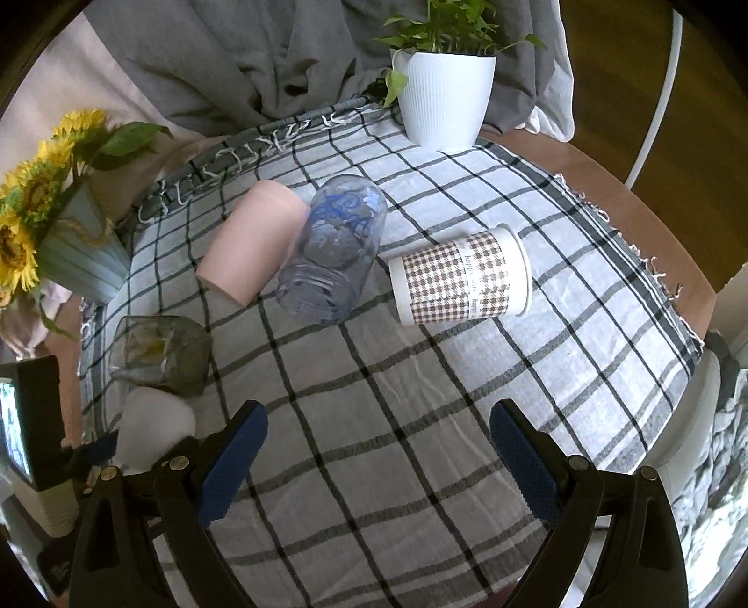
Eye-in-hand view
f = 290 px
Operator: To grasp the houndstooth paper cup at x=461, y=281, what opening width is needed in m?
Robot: Approx. 0.06 meters.
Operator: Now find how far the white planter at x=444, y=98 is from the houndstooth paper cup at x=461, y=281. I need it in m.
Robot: Approx. 0.26 meters.
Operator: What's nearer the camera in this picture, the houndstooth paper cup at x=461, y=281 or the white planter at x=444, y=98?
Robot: The houndstooth paper cup.
